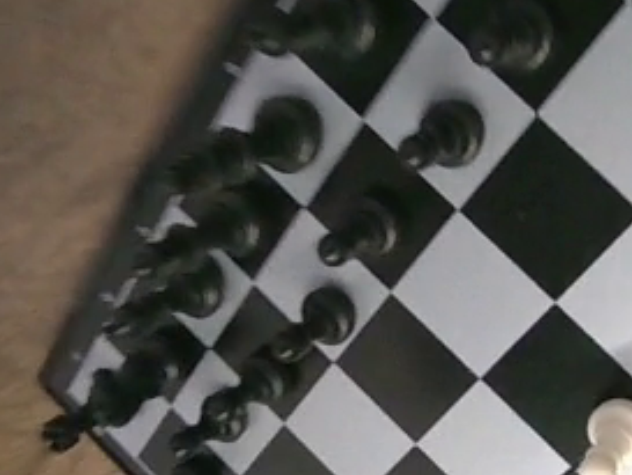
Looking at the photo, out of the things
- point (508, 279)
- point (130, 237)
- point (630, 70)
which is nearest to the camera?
point (630, 70)

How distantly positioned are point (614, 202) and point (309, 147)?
7.6cm

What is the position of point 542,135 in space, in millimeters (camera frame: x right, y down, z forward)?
(50, -22, 194)

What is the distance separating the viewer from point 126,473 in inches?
12.72

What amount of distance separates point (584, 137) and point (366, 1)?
0.187 ft

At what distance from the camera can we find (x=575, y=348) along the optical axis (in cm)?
20.7

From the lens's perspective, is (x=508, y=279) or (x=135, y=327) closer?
(x=508, y=279)

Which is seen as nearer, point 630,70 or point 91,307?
point 630,70

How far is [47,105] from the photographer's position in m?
0.306

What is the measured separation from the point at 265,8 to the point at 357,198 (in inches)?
2.01

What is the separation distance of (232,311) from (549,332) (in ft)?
0.318

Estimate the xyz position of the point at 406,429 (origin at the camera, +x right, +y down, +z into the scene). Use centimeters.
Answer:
(2.5, 5.2, 24.5)

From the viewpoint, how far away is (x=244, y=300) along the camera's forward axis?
0.262 metres

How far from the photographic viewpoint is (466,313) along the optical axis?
221 millimetres

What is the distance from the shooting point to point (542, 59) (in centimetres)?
18.4

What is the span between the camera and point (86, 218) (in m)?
0.314

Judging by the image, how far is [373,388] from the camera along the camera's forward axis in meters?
0.246

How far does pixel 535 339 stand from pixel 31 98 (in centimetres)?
18.6

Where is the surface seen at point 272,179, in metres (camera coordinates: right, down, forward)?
(-0.011, -0.015, 0.241)

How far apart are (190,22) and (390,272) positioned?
92mm

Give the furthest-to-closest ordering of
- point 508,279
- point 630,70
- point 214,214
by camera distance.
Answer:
point 214,214 → point 508,279 → point 630,70

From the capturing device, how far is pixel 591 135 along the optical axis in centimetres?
18.8

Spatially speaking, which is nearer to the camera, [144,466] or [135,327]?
[135,327]
